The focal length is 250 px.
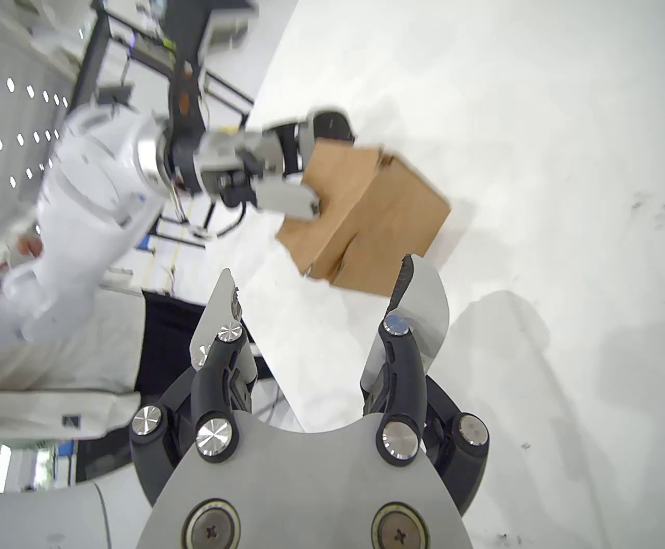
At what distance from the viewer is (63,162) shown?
0.227m

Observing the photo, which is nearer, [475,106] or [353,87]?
[475,106]

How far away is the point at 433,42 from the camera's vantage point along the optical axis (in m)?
0.209

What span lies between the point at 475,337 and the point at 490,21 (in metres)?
0.242

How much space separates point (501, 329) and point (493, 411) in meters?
0.048

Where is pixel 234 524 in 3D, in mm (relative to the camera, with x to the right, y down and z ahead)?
(-15, 48, 47)

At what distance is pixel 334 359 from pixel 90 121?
1.058 feet

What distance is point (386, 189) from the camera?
14.0 centimetres

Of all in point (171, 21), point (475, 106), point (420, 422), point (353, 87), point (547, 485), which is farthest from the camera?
point (353, 87)

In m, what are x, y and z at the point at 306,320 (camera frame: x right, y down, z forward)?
(-0.013, 0.052, 0.278)

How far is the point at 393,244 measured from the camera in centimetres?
16.6

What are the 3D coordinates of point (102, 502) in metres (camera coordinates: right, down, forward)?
(-0.204, 0.219, 0.228)

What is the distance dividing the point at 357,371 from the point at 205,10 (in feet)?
0.888

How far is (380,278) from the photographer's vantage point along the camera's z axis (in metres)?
0.177

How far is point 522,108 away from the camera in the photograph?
0.496ft

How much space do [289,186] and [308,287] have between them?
14.3cm

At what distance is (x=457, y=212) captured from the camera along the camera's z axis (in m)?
0.175

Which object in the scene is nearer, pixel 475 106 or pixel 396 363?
pixel 396 363

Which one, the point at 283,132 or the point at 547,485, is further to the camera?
the point at 283,132

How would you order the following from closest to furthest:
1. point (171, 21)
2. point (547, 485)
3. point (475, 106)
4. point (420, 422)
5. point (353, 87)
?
point (420, 422) < point (547, 485) < point (171, 21) < point (475, 106) < point (353, 87)

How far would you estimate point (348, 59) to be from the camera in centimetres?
29.5

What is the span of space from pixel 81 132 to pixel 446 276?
13.20 inches

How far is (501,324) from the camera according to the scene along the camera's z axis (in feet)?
0.479
